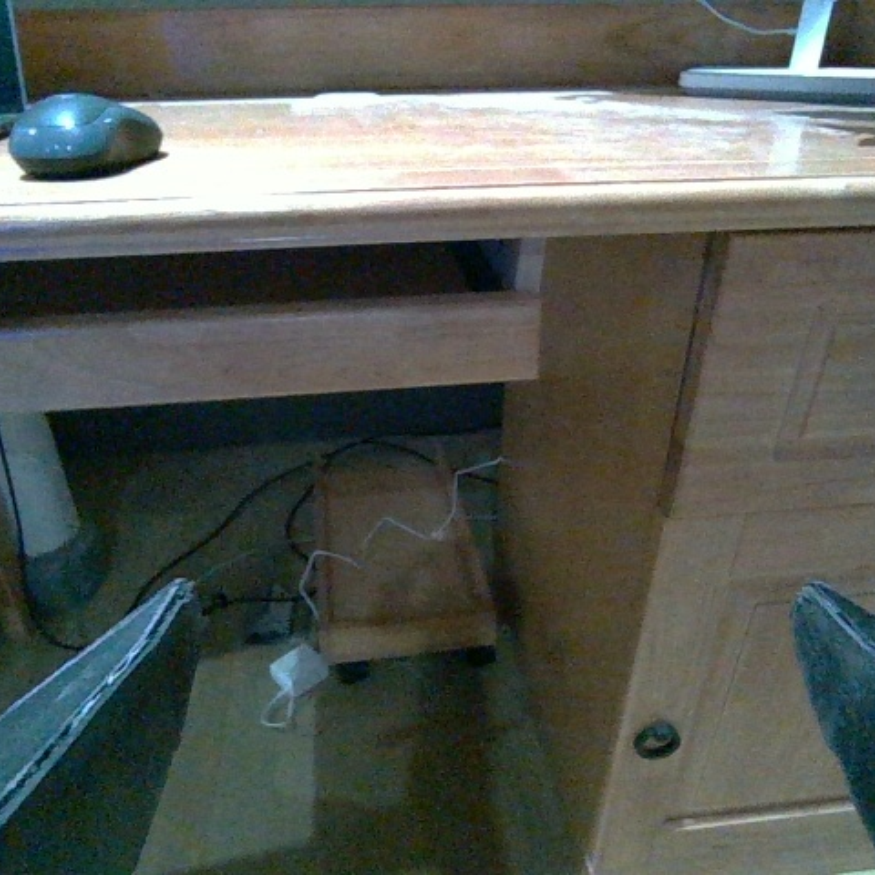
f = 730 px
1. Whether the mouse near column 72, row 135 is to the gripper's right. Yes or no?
No
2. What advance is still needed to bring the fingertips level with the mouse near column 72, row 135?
Around 32.0 cm to go.
